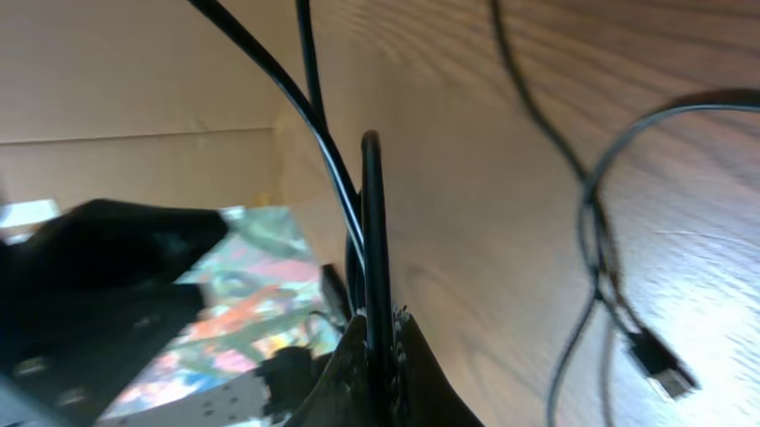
Tell me how far into the scene the black plug sits, measured from the camera.
A. 8 in
B. 42 in
C. 14 in
D. 24 in
A.
Test: the black plug width greater than 1.5 in?
A. No
B. Yes
A.
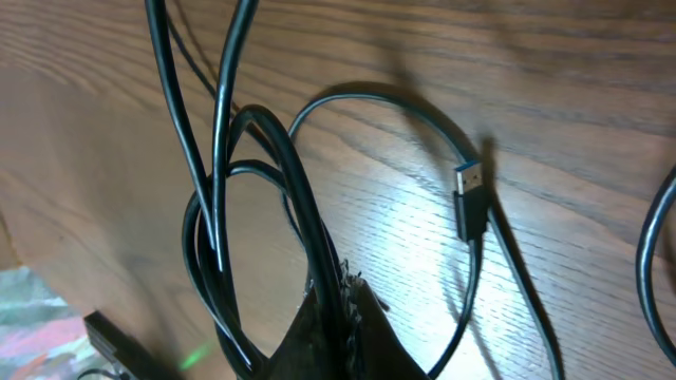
Tell me how far into the scene the black plug at column 470, row 194 sits, measured from the camera.
A. 2 in
B. 3 in
C. 6 in
D. 4 in
C.
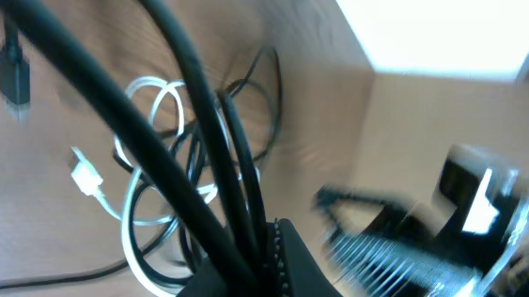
Tell me how far into the scene the small white plug sits, measured from the camera.
A. 17 in
B. 28 in
C. 6 in
D. 10 in
D.
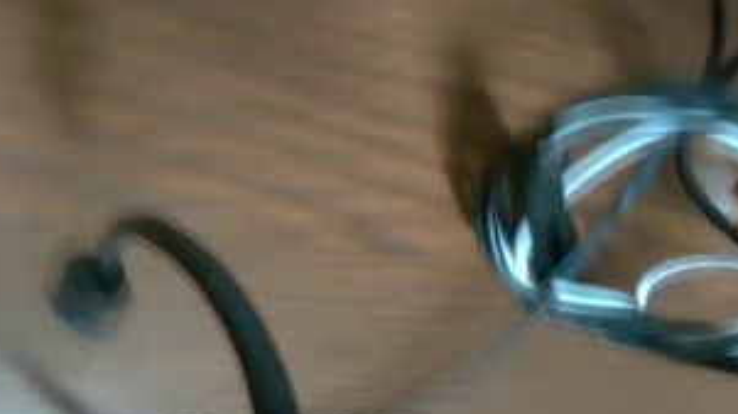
Tell me how far into the scene the small black plug at column 91, row 282 sits, measured from the camera.
A. 39 in
B. 10 in
C. 77 in
D. 19 in
B.
